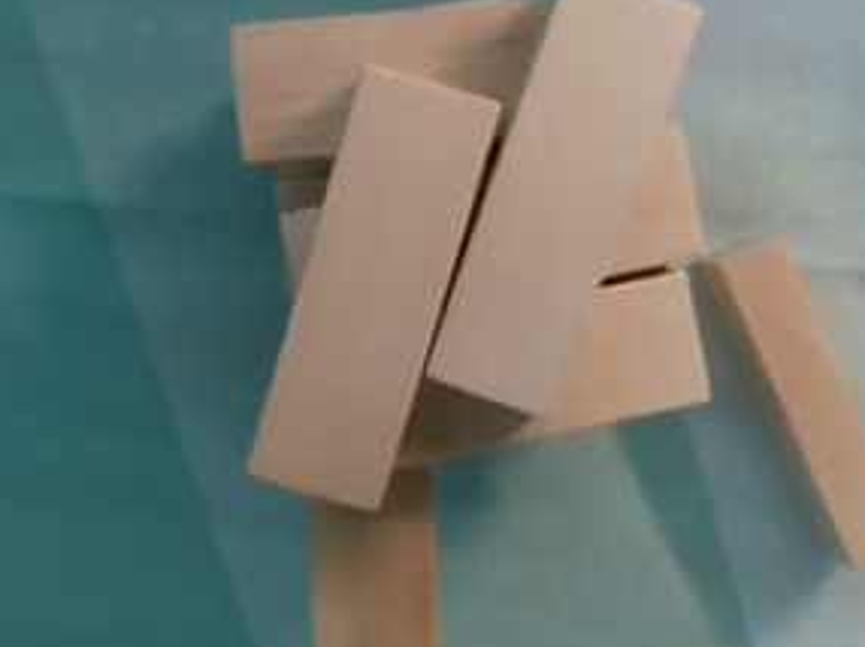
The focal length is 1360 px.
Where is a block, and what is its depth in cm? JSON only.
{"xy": [754, 282], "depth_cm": 30.2}
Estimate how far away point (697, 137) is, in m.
0.321
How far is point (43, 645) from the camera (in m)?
0.334
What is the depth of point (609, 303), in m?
0.251
